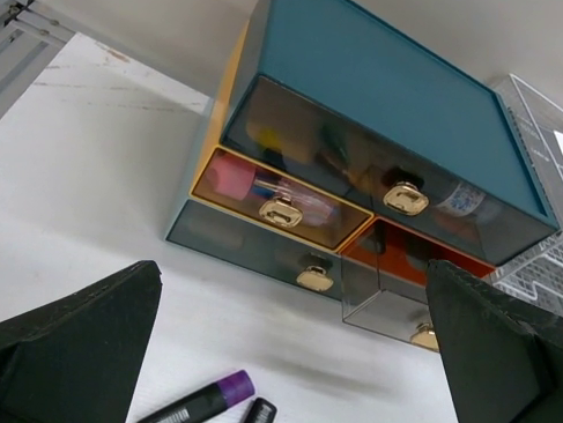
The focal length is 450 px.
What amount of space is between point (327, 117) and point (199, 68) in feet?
1.252

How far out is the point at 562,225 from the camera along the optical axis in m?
0.458

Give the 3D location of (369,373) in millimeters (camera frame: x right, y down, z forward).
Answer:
(101, 186, 508)

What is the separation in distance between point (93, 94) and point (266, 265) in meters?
0.298

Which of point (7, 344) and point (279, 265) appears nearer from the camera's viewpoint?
point (7, 344)

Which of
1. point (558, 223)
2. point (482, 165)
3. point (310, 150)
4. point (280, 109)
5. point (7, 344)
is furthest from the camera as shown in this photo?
point (558, 223)

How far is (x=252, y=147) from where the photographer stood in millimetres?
381

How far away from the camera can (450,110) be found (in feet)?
1.535

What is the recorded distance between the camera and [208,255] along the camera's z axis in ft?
1.637

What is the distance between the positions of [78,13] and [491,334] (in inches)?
27.57

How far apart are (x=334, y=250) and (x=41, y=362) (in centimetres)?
39.6

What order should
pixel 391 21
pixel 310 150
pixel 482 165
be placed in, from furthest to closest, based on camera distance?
pixel 391 21 → pixel 482 165 → pixel 310 150

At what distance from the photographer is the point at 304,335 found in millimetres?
497

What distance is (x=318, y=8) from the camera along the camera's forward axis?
0.453 meters

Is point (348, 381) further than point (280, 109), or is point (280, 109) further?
point (348, 381)

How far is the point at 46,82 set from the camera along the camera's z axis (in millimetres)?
539

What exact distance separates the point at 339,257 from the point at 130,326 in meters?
0.369

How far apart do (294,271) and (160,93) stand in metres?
0.309

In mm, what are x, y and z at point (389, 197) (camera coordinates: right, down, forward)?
(94, -12, 391)

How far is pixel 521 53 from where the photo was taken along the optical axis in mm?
597

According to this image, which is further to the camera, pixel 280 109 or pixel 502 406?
pixel 280 109

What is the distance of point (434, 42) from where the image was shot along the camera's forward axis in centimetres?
60.1

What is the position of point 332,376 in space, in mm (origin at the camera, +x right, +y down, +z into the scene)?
(55, 179, 483)
